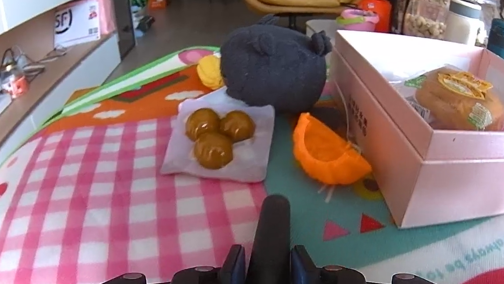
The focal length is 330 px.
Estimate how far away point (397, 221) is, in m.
0.190
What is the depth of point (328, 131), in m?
0.218
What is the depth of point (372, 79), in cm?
21.7
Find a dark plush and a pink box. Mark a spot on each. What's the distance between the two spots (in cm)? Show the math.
Dark plush: at (276, 66), depth ≈ 23.0 cm
Pink box: at (434, 177), depth ≈ 16.3 cm
Difference in the image plane ≈ 11.6 cm
Depth difference = 23.0 - 16.3 = 6.7 cm
Straight-line distance = sqrt(difference in the image plane^2 + depth difference^2) = sqrt(11.6^2 + 6.7^2) = 13.4 cm
